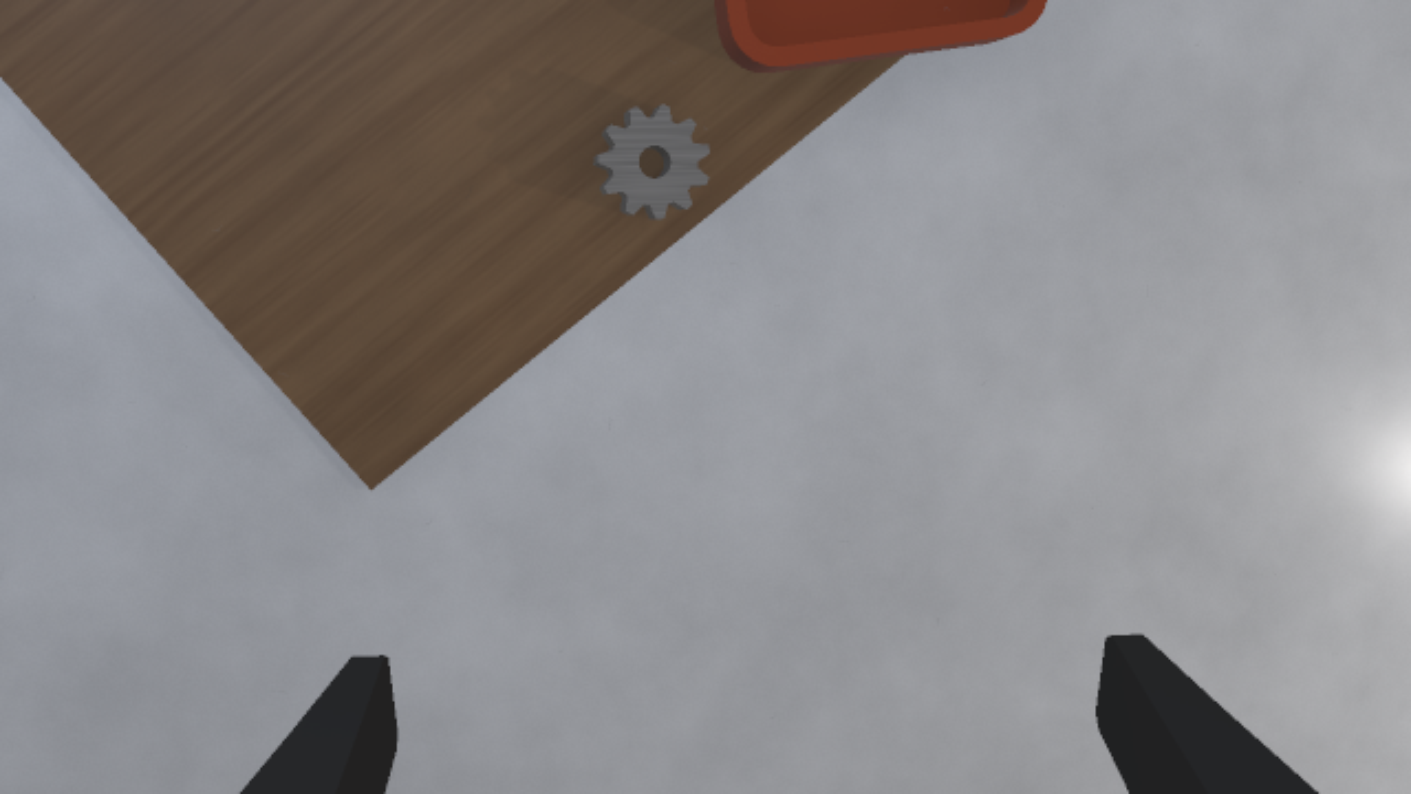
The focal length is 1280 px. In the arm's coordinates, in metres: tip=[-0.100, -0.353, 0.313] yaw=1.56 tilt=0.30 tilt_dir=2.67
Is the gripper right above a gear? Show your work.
Gear: at (673, 157)
Spot straight below the gripper: (580, 389)
Error right in the image ≈ 0.033 m
Error up in the image ≈ 0.081 m
Image right, in the arm's axes = (cos(yaw), sin(yaw)) = (cos(1.56), sin(1.56)) = (0.011, 1.000)
Image up, in the arm's axes = (-sin(yaw), cos(yaw)) = (-1.000, 0.011)
Move = error right * image right + error up * image up = 0.033 * (0.011, 1.000) + 0.081 * (-1.000, 0.011) = (-0.081, 0.034) m
Goal = tip + move = (-0.100, -0.353) + (-0.081, 0.034) = (-0.181, -0.319) m
Distance to move = sqrt((-0.081)^2 + 0.034^2) = 0.088 m
Lined up (within 0.02 m)? 0.088 >= 0.02, so no
